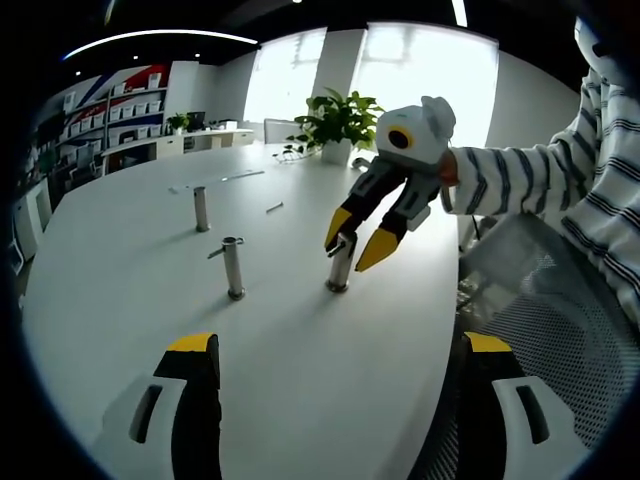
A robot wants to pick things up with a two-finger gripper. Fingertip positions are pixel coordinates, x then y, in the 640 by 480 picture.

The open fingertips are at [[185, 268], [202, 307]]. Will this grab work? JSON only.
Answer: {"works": false, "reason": "misses"}

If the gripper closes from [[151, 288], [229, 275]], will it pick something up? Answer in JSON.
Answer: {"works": false, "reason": "finger_hits_object"}

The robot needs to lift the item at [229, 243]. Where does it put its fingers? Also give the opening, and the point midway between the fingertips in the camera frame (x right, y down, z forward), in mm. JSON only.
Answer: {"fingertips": [[193, 294], [262, 251]], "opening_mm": 86, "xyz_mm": [-95, 24, 175]}

